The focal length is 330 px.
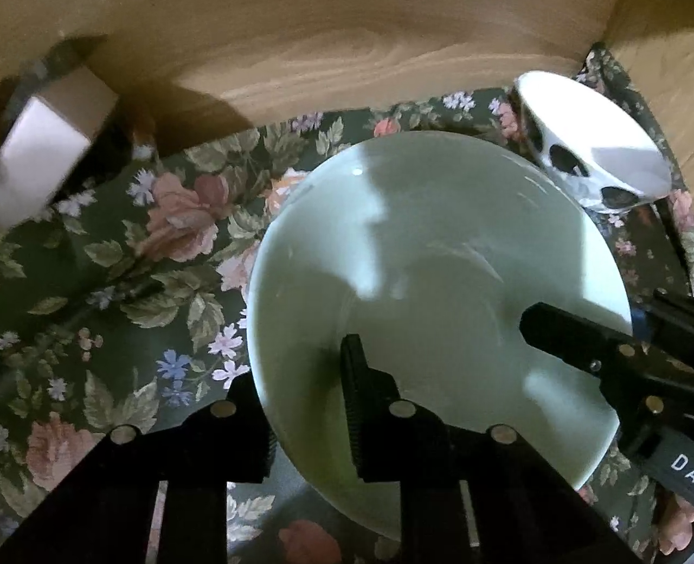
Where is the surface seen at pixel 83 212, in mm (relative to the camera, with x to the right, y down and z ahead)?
(-102, -26, 98)

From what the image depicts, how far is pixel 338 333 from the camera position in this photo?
13.2 centimetres

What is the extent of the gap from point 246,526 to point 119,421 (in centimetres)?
7.8

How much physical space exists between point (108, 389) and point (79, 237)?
3.06 inches

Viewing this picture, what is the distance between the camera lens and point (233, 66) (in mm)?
155

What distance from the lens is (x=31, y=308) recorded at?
90 millimetres

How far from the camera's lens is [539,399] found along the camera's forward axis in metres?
0.125

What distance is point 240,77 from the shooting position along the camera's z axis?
16.4 centimetres

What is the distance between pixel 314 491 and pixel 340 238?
0.107 m

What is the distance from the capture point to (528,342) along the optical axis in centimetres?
12.4

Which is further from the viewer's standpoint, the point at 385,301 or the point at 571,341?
the point at 385,301

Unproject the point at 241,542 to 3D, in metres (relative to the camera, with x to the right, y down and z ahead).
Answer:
(-0.043, 0.118, 0.109)

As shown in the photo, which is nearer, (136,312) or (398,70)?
(136,312)

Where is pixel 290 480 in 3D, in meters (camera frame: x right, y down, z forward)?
(-0.022, 0.085, 0.123)

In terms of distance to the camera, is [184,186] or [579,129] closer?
[184,186]

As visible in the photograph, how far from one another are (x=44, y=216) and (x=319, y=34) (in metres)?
0.174

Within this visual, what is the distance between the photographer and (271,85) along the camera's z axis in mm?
177

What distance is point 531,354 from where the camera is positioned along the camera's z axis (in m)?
0.141

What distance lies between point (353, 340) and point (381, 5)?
190 millimetres

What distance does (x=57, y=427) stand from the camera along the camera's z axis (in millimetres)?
113

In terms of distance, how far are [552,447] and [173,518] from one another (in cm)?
13.3
